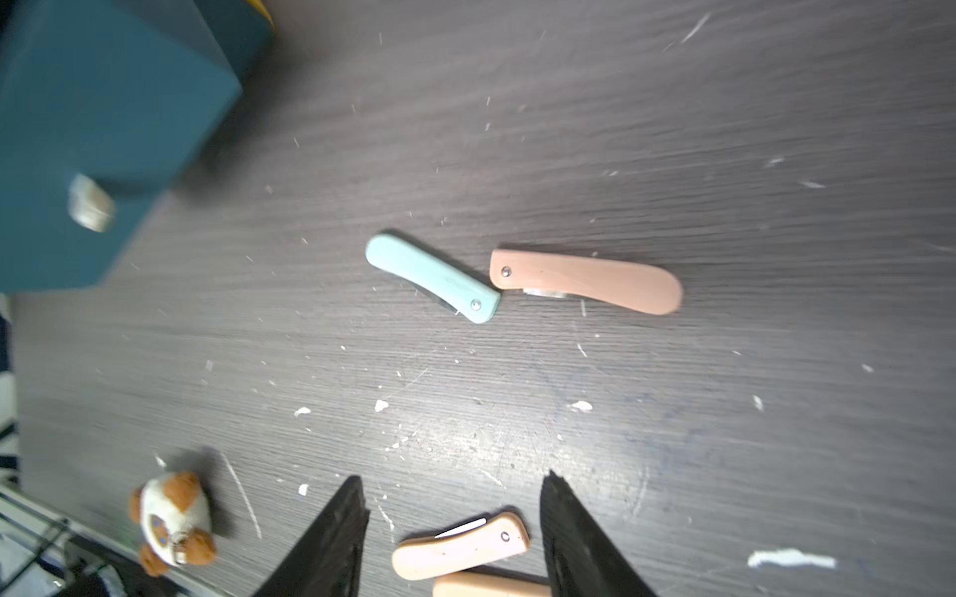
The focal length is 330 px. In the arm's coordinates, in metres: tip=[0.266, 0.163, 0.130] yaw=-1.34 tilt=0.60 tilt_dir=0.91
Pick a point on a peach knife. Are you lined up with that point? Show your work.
Peach knife: at (585, 282)
Going straight down, the gripper lands at: (540, 390)
Error right in the picture ≈ 0.025 m
Error up in the picture ≈ 0.059 m
Picture right, in the arm's axes = (cos(yaw), sin(yaw)) = (cos(-1.34), sin(-1.34)) = (0.229, -0.973)
Picture up, in the arm's axes = (-sin(yaw), cos(yaw)) = (0.973, 0.229)
Move = error right × picture right + error up × picture up = 0.025 × (0.229, -0.973) + 0.059 × (0.973, 0.229) = (0.063, -0.011) m
Target = tip + move = (0.266, 0.163) + (0.063, -0.011) = (0.329, 0.152) m
Distance to move = √(0.063² + (-0.011)²) = 0.064 m
Lined up (within 0.02 m)? 0.064 ≥ 0.02, so no
